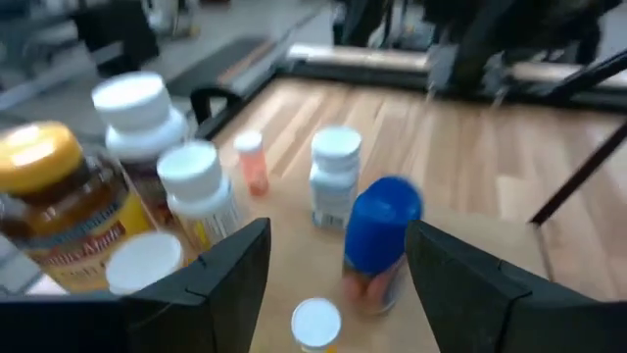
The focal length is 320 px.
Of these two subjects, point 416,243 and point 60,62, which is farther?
point 60,62

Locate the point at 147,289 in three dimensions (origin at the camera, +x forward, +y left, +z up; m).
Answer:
(0.060, 0.032, -0.021)

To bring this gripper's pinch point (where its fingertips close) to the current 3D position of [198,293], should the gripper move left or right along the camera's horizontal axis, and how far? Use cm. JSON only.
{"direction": "left", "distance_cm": 3.2}

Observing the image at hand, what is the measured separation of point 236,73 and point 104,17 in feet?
3.58

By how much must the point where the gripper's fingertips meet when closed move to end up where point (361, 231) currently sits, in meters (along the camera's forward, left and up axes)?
(0.072, -0.016, -0.011)

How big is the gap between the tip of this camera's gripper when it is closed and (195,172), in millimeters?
144

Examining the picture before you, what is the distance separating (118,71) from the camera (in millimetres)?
2700

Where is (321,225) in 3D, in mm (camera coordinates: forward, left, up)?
(287, -6, -41)

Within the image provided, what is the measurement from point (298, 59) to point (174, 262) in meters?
0.58

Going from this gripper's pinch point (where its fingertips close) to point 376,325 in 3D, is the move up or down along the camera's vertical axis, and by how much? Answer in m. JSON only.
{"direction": "down", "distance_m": 0.084}

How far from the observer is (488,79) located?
1.729 ft

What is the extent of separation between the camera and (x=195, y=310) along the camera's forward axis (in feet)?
0.17

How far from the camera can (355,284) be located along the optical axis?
207 millimetres

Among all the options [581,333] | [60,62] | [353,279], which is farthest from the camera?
[60,62]

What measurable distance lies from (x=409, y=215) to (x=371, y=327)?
0.09m

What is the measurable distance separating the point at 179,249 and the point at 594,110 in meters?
0.61

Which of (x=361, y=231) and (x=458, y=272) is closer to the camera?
(x=458, y=272)

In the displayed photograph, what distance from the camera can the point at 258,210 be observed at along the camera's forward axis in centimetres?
31.3

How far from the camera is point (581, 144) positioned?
0.43 meters

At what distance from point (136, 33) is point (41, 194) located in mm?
3223

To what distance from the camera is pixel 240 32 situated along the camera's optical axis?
11.357ft

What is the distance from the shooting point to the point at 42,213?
0.18m

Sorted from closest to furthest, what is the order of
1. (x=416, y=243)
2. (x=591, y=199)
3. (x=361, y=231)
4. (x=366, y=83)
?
(x=416, y=243) < (x=361, y=231) < (x=591, y=199) < (x=366, y=83)

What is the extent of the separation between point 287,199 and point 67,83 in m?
3.33

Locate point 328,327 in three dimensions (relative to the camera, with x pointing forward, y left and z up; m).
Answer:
(0.166, -0.007, -0.078)

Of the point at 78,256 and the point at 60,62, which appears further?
the point at 60,62

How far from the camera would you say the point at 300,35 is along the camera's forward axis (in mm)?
3269
